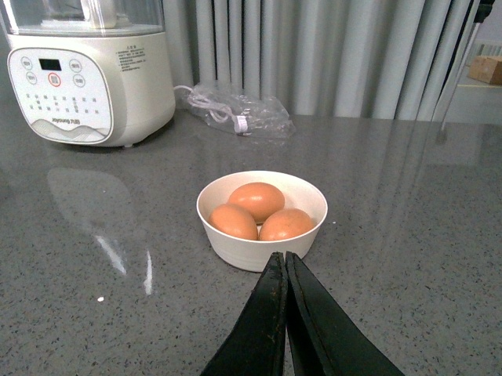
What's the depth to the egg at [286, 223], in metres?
0.258

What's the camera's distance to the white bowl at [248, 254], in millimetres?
248

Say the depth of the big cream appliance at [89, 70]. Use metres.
0.405

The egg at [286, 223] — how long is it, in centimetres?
4.6

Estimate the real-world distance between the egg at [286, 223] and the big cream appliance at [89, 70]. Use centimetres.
33.7

